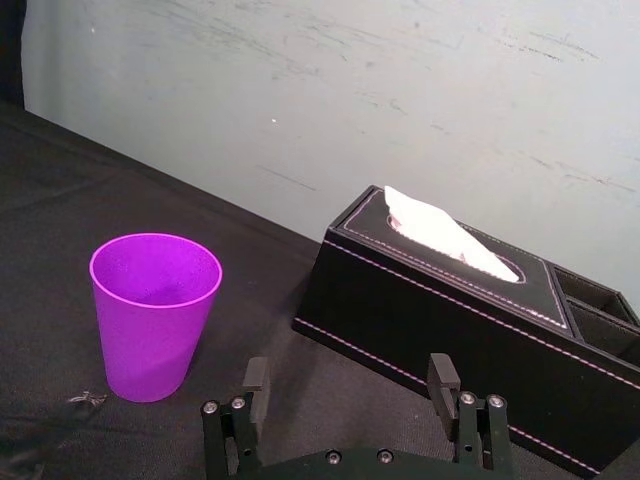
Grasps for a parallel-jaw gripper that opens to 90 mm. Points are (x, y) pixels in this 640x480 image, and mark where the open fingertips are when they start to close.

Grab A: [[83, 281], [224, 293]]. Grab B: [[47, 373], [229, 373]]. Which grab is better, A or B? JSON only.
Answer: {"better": "A", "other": "slips"}

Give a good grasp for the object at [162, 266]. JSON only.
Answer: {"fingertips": [[65, 305], [232, 313]]}

